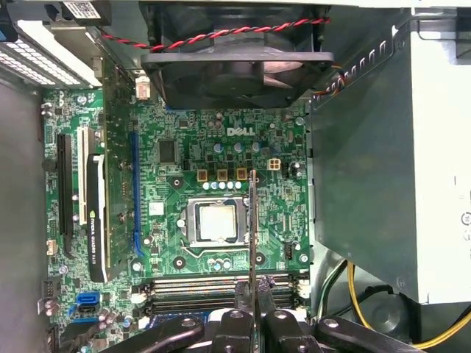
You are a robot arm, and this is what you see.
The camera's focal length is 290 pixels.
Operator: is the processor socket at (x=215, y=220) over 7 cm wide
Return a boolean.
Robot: False
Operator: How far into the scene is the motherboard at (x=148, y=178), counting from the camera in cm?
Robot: 27.2 cm.
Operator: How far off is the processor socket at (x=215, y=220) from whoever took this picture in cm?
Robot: 27.0 cm.
